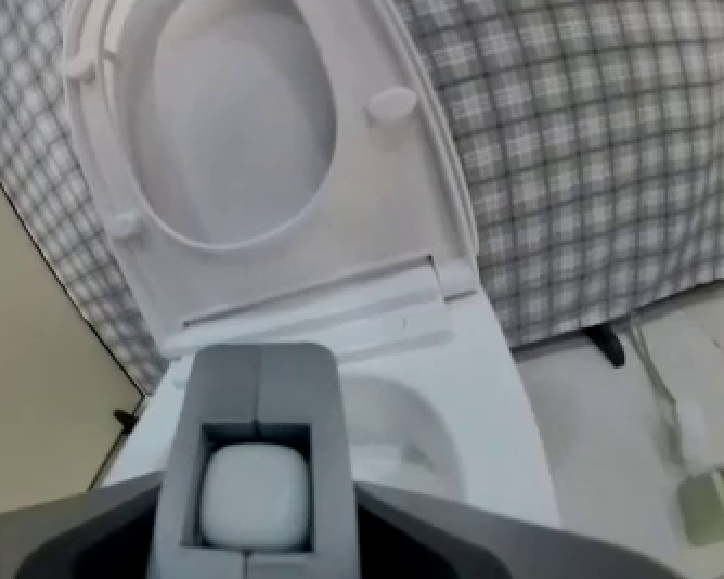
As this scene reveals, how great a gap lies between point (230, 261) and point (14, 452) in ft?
2.860

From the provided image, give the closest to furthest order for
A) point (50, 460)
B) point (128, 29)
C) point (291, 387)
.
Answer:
point (291, 387), point (128, 29), point (50, 460)

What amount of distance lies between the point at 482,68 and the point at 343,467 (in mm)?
586

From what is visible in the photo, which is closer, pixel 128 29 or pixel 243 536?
pixel 243 536

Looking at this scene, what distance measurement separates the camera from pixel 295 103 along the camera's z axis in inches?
12.18

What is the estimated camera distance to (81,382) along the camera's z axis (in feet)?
2.405

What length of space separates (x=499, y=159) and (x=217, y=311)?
50.2 cm

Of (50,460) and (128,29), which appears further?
(50,460)

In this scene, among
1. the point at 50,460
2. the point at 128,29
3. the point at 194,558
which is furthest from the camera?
the point at 50,460

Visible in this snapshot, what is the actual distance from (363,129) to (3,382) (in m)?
1.007

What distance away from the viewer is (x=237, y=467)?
7.1 cm

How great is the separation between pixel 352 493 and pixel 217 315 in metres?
0.320

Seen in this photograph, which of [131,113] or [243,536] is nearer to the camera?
[243,536]

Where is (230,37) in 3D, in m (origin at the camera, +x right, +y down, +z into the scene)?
(-0.120, -0.271, 0.284)

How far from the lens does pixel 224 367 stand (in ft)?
0.297

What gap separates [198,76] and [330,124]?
158mm

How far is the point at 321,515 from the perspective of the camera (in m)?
0.065

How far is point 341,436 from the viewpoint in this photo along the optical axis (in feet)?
0.266

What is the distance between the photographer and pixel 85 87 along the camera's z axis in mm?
244

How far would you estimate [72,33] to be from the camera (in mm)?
218

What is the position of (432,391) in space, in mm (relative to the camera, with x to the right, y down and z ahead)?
(53, 73, 238)

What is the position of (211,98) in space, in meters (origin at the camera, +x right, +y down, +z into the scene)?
(-0.151, -0.213, 0.306)

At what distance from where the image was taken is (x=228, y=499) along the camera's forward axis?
0.063m
